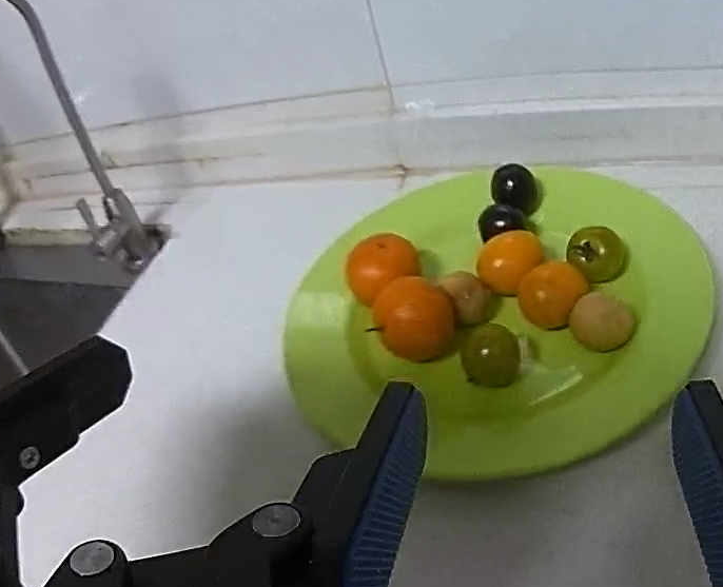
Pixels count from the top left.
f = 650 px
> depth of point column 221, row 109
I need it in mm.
roughly 505mm
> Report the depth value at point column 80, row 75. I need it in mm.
roughly 541mm
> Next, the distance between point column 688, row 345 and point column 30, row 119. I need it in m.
roughly 0.646m
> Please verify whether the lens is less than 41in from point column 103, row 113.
yes
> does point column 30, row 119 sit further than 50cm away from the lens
yes
